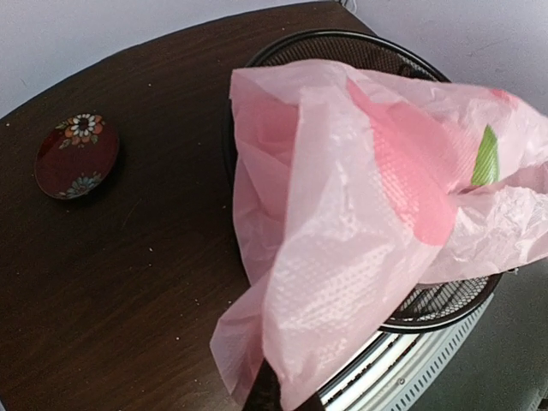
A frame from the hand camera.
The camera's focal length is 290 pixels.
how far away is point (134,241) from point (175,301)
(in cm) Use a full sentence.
From point (175,301) to point (134,241) it is 10.3 cm.

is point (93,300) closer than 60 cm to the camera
yep

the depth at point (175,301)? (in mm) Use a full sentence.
The estimated depth of point (175,301) from the camera is 354 mm.

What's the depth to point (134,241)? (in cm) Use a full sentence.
The z-distance from the camera to point (134,241) is 36.7 cm.

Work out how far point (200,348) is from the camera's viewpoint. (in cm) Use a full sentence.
From the lens, point (200,348) is about 34.2 cm away.

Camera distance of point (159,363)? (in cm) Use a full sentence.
Measured from the camera, point (159,363) is 32.2 cm away.

